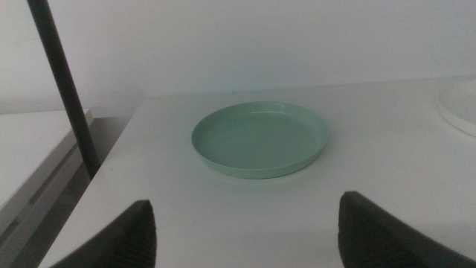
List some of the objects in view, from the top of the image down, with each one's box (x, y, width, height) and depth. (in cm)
1. black metal pole: [27, 0, 73, 179]; 42.8 cm
2. white plate: [438, 80, 38, 56]; 54.1 cm
3. green round tray: [192, 102, 137, 77]; 48.3 cm

